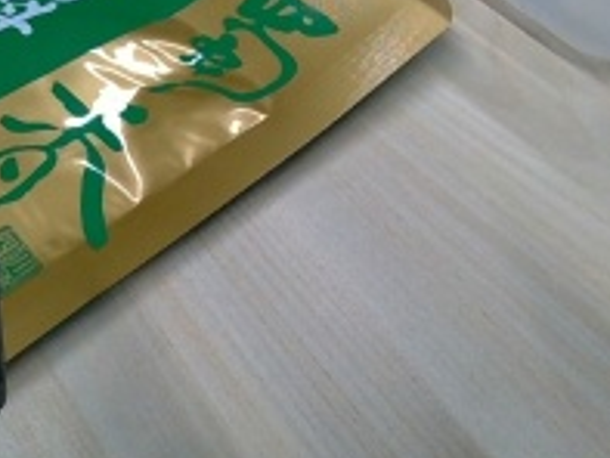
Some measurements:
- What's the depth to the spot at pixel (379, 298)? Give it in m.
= 0.143
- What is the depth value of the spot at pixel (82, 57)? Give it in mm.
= 166
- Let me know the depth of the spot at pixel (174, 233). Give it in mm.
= 144
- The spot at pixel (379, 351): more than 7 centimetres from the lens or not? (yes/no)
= yes
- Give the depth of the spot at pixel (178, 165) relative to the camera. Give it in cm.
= 15.3
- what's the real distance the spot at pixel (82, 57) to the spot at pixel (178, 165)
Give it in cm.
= 4.2
